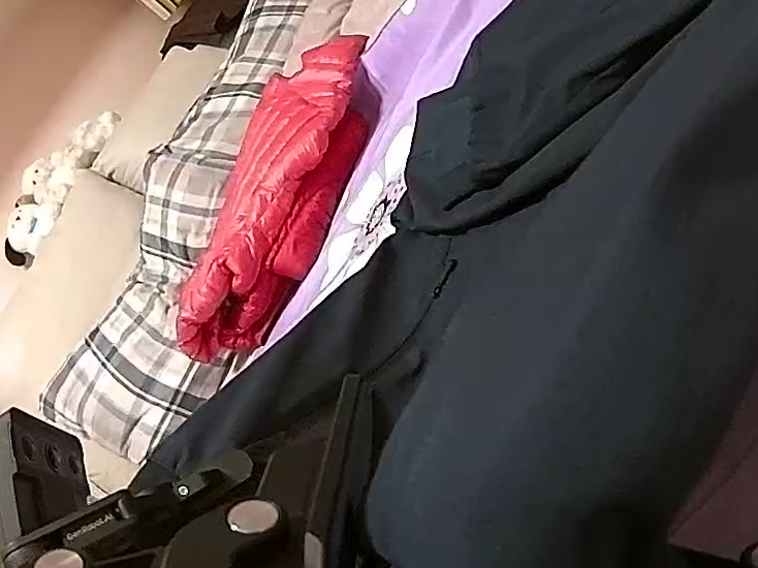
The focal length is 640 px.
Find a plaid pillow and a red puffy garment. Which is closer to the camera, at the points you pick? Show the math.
Plaid pillow: pixel (124, 387), depth ≈ 107.0 cm
Red puffy garment: pixel (302, 145), depth ≈ 94.5 cm
Compare the depths: 94.5 < 107.0
Closer to the camera: red puffy garment
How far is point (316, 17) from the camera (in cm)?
142.3
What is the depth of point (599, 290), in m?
0.088
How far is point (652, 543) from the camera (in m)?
0.074
